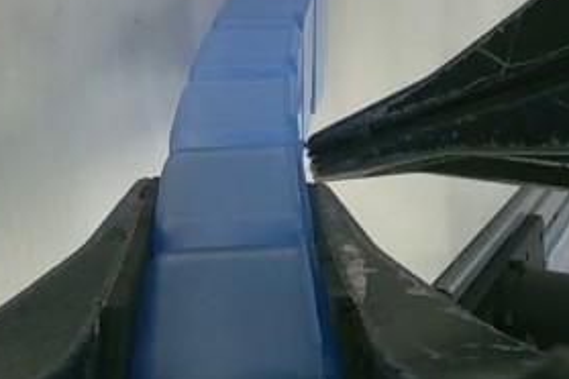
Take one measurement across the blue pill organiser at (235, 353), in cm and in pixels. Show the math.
Real size ≈ 2.2 cm
Edges: (145, 275), (319, 275)
Size in pixels = 319 − 145 = 174 px
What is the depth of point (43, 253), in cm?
17.7
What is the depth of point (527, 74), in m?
0.166
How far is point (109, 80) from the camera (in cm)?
19.3
